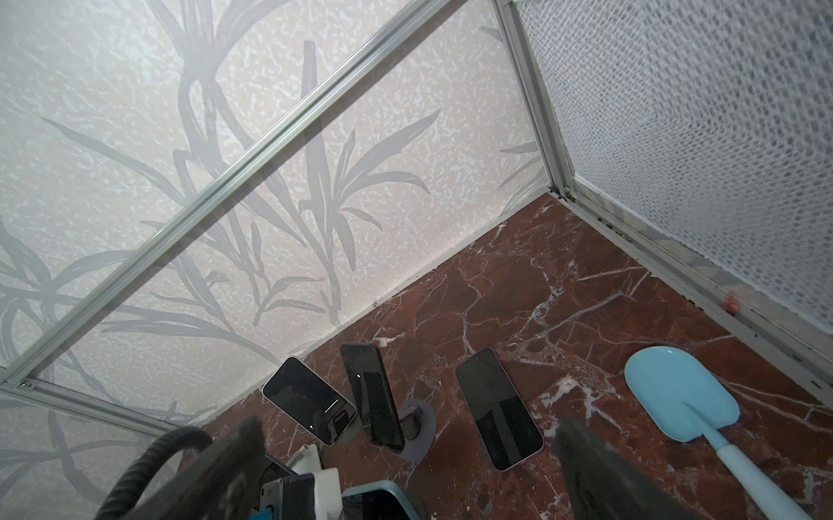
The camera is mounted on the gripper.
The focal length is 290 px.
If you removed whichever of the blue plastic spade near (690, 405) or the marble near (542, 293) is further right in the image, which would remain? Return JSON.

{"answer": "the marble"}

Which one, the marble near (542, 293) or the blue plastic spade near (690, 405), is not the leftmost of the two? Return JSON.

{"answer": "the blue plastic spade"}

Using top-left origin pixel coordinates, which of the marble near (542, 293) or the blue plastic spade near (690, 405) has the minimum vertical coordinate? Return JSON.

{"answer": "the marble"}

